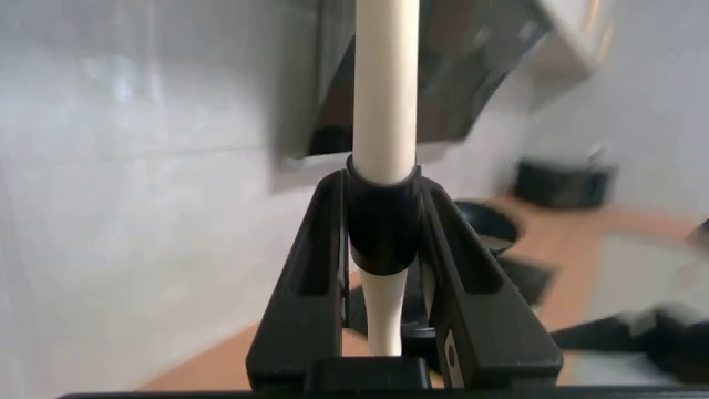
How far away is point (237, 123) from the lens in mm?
657

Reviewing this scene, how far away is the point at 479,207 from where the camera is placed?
120.1cm

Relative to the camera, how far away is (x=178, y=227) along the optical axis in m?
0.614

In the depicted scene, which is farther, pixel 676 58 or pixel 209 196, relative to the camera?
pixel 676 58

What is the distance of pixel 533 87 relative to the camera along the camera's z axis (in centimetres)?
197.7

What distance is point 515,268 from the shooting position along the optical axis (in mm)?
1110

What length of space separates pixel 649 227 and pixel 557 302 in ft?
3.361

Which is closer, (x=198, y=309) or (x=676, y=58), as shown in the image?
(x=198, y=309)

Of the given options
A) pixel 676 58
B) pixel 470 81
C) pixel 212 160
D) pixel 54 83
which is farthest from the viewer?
pixel 676 58

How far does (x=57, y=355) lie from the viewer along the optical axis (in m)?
0.511

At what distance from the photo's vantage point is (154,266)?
1.953ft

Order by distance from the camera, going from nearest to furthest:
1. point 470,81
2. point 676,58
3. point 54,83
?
1. point 54,83
2. point 470,81
3. point 676,58

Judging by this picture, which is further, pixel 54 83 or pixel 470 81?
pixel 470 81

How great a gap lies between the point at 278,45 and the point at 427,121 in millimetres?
457

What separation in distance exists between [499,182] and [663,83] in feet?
2.676

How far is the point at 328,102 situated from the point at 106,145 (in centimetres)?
33.7

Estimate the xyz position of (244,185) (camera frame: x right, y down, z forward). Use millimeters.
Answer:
(-209, -36, 702)

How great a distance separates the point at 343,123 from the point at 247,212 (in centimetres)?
26.1

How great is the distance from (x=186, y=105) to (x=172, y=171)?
0.352 feet

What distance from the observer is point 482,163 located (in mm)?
1672

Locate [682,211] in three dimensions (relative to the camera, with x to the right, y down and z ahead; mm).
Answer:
(1521, 33, 1632)

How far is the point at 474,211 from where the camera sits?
3.949ft

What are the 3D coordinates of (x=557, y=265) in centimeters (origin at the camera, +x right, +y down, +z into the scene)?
(67.3, 20.1, 116.9)
